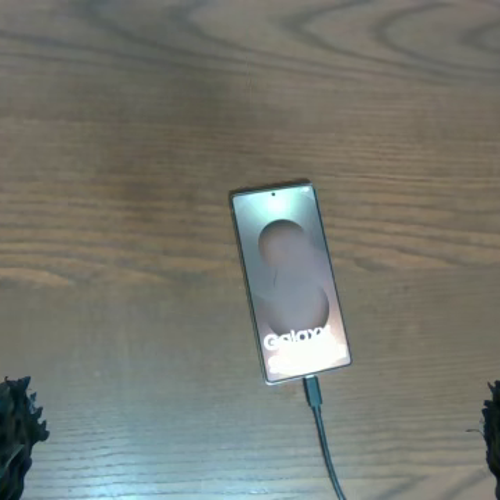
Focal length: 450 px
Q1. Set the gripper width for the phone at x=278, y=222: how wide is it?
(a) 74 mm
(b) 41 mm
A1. a

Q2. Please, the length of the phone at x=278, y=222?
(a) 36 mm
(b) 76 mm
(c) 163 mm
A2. c

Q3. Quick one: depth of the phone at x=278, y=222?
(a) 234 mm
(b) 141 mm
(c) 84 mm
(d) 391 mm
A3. d

